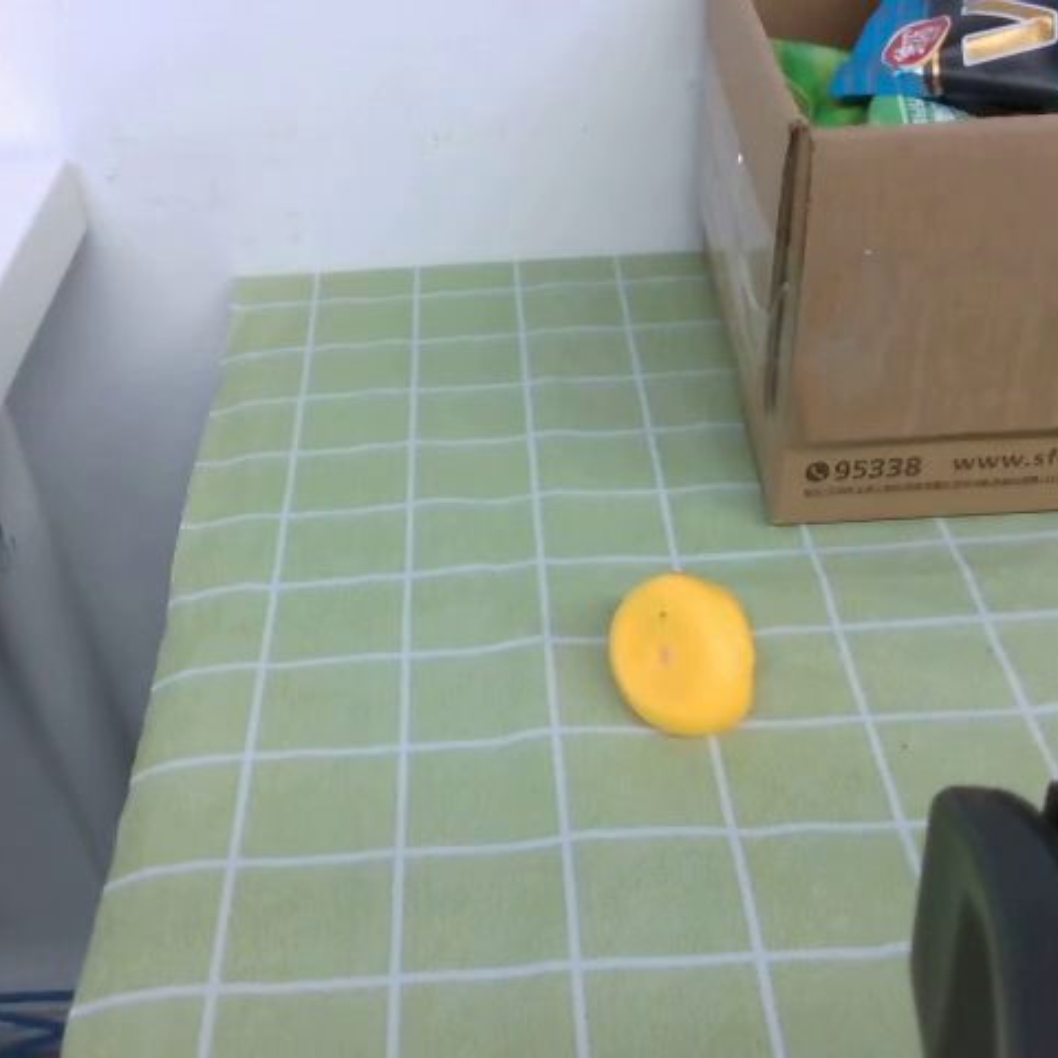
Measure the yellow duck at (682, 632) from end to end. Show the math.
Physical size: about 5.2 cm
Opposite edges: (682, 574), (682, 735)
Apparent size = 735 - 574 = 161 px
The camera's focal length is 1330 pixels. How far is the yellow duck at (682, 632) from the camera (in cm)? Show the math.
Depth = focal length * physical size / apparent size = 1330 * 5.2 / 161 = 43.0 cm
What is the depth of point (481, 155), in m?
0.648
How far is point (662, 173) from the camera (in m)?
0.655
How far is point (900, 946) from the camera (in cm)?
36.1
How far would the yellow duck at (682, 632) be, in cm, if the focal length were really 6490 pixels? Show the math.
Depth = focal length * physical size / apparent size = 6490 * 5.2 / 161 = 209.6 cm
